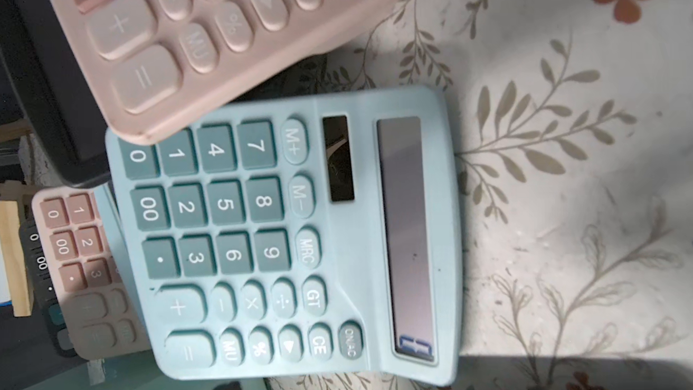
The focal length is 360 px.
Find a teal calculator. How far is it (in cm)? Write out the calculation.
Pixel: (291, 228)
Opposite edges: (130, 263), (460, 232)
Apparent span = √((460 - 130)² + (263 - 232)²) = 331 px
Physical span ≈ 14.8 cm
Distance = focal length × physical span / apparent span = 360 × 14.8 / 331 = 16.1 cm
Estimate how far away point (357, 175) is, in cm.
14.8
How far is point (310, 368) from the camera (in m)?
0.169
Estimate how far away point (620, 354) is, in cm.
12.6
